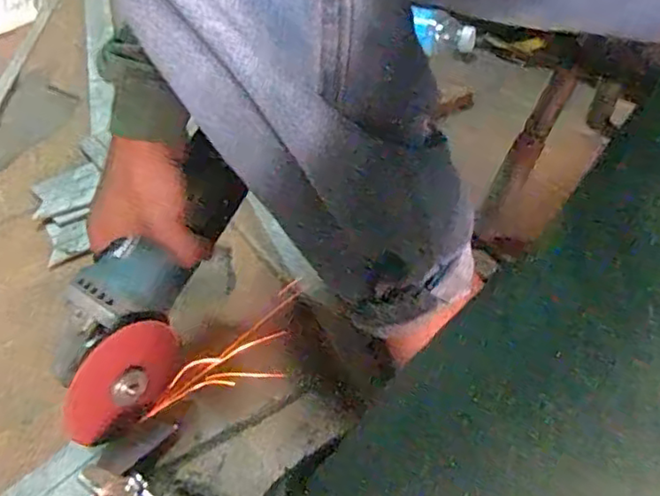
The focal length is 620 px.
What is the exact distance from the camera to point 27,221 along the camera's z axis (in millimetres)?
670

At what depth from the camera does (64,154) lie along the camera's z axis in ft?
2.544

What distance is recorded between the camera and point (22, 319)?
0.557m

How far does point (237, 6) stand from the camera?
0.738 ft

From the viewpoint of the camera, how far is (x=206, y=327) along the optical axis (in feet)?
1.821

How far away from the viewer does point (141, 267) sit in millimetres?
423

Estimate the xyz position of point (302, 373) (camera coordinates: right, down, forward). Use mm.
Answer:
(-24, 100, 483)

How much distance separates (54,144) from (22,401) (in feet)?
1.402

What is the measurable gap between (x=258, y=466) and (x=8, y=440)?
0.199 meters

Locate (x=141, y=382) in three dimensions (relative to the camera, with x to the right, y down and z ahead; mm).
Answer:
(-134, 95, 422)

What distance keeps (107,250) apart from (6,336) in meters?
0.186

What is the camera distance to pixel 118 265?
42.5 centimetres

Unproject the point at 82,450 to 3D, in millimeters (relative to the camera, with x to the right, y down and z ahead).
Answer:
(-177, 144, 423)

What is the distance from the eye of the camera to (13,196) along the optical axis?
2.321ft

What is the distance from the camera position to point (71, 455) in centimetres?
42.0

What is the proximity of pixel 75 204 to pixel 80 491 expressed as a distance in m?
0.358
